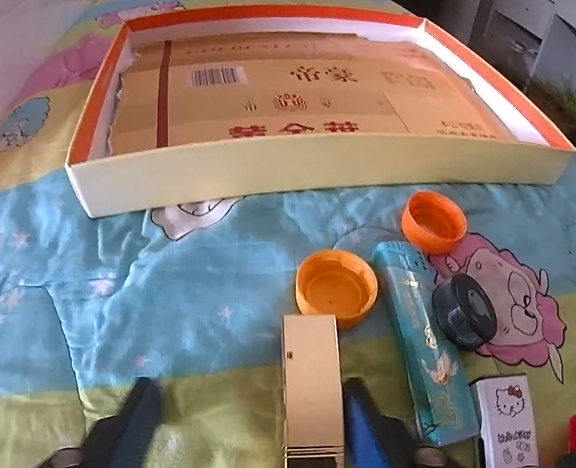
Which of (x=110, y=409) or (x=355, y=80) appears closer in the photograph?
(x=110, y=409)

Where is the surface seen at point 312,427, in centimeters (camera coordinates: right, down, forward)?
(0.8, 5.5, 9.6)

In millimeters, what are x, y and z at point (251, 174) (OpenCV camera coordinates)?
(-16, -27, 163)

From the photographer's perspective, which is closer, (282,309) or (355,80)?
(282,309)

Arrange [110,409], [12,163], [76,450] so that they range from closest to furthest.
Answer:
[76,450]
[110,409]
[12,163]

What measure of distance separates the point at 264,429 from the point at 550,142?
0.261 m

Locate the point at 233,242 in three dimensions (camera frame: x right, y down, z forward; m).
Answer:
(-0.023, 0.004, 0.154)

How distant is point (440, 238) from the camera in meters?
0.152

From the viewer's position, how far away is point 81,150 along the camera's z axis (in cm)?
15.3

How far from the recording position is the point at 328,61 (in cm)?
27.5

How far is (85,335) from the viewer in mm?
122

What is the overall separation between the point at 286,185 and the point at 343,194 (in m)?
0.028

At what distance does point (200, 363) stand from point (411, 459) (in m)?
0.078

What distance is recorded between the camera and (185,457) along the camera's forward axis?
9.8 cm

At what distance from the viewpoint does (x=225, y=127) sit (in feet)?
0.675

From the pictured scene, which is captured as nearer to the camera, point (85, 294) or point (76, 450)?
point (76, 450)

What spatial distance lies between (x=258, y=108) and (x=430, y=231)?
0.413 feet

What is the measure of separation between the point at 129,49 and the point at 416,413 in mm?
334

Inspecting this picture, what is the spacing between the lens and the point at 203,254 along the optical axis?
0.149m

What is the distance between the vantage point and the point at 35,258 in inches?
5.59

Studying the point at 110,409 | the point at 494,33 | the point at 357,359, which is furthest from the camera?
the point at 494,33

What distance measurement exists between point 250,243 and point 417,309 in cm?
7.2

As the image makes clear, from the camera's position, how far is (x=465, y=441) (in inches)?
4.17
